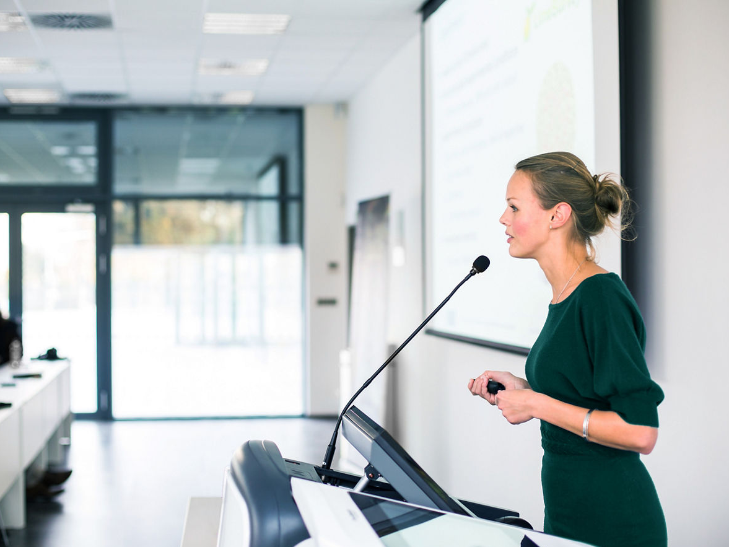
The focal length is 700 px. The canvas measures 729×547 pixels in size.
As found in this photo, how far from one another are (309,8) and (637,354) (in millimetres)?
4018

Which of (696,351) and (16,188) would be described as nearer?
(696,351)

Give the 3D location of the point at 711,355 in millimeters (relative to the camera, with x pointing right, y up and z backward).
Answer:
(984, -232, -1992)

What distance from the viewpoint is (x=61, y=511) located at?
182 inches

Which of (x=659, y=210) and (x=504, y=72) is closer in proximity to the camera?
(x=659, y=210)

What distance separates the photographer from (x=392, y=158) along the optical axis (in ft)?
19.2

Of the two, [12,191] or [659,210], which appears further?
[12,191]

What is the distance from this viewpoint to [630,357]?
1255 mm

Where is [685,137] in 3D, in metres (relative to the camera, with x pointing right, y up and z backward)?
(0.96, 0.40, -2.09)

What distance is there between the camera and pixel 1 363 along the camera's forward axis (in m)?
5.93

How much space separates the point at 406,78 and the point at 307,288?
301cm

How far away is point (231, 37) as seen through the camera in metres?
5.28

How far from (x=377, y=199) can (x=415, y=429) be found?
1.84 meters

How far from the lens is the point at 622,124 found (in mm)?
2259

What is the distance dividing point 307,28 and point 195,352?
13.1 feet

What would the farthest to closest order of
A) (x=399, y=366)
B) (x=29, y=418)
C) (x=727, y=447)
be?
(x=399, y=366) > (x=29, y=418) > (x=727, y=447)

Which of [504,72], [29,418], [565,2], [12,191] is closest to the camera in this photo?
[565,2]

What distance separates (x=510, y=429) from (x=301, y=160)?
505 cm

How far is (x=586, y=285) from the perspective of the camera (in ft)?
4.47

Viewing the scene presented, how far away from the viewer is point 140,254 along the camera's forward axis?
764 cm

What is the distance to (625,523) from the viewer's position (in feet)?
4.35

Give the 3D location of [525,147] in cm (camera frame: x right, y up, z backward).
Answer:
(71, 56, -309)

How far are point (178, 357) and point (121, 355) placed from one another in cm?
61
